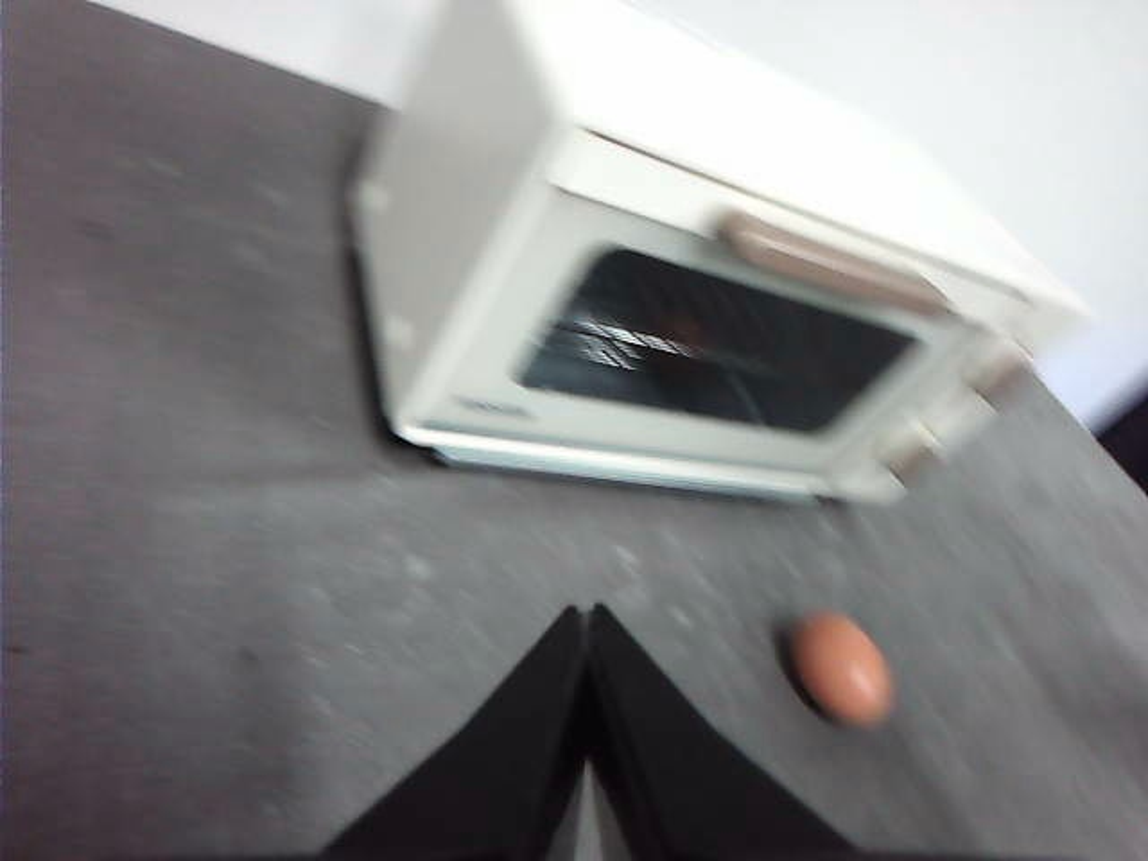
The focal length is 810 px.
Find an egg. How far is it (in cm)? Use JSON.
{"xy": [842, 669], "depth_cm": 42.6}
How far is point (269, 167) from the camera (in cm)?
54.8
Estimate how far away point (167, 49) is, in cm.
59.2
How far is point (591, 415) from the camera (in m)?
0.422
